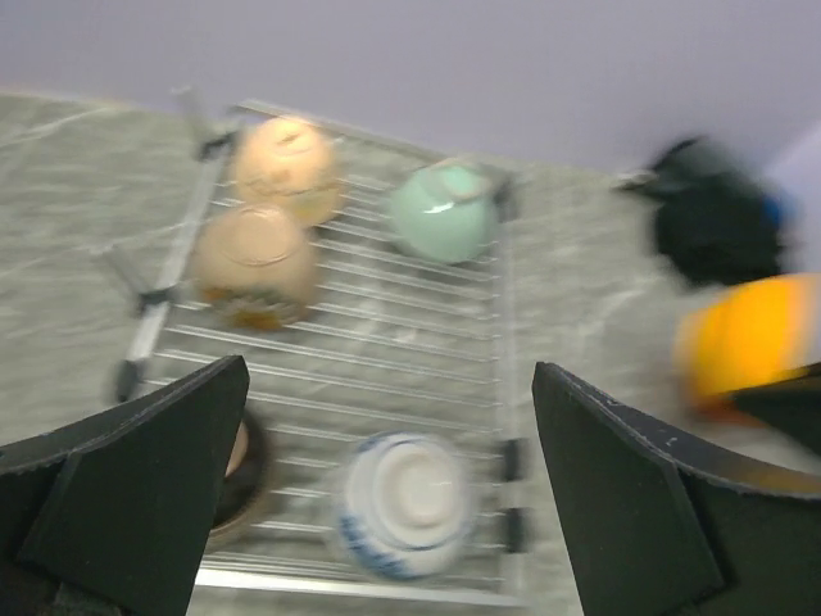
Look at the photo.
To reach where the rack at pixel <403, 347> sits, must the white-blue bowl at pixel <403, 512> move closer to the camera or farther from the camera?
Farther

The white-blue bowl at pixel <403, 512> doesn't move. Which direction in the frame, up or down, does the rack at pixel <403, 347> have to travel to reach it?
Down

